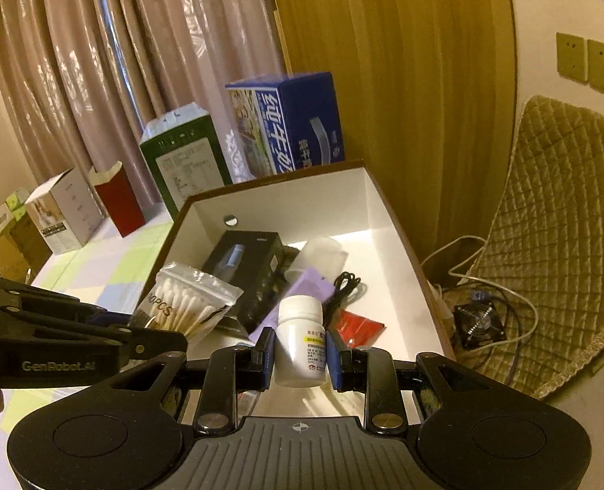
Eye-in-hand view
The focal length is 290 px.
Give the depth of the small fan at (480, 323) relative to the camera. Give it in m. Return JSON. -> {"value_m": 0.586}
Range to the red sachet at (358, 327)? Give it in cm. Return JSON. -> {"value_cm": 29.4}
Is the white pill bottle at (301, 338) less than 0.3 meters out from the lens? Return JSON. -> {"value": true}
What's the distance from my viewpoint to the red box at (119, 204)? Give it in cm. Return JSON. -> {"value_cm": 56.2}
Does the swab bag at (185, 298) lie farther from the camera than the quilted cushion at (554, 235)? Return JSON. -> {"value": false}
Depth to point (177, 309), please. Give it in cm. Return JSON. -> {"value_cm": 17.6}
